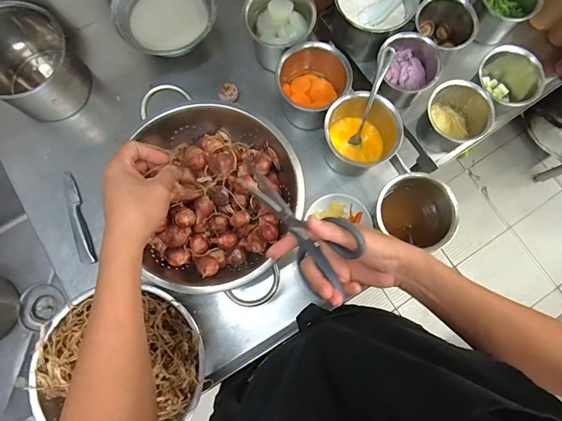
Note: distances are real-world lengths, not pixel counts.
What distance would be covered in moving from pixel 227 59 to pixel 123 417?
595mm

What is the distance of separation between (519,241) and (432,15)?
116.4 centimetres

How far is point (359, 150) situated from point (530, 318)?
34.4 centimetres

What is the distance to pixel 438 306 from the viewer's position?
386 mm

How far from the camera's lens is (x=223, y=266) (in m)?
0.513

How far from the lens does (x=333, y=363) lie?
0.281m

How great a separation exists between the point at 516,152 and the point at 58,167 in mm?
1700

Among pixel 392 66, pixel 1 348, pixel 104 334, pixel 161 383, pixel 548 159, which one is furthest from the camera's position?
pixel 548 159

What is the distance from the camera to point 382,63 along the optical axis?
51.4cm

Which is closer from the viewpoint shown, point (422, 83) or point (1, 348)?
point (422, 83)

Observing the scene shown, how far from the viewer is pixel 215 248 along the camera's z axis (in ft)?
1.710

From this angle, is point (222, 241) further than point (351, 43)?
No

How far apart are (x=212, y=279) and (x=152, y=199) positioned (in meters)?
0.181

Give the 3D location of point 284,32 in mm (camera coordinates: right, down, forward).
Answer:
(6, -303, 599)

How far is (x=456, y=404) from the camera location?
7.86 inches

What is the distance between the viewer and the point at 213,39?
0.703m

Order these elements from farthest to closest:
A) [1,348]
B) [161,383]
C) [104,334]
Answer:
[1,348]
[161,383]
[104,334]

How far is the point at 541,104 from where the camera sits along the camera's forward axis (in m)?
1.289

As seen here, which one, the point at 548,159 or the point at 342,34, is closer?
the point at 342,34

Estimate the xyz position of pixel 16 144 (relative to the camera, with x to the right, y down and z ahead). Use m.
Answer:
(-0.457, -0.114, 0.609)

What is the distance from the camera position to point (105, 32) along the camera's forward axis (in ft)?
2.426

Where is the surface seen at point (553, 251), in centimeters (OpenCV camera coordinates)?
(118.6, 17.9, 148.3)

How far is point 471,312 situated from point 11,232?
3.555ft
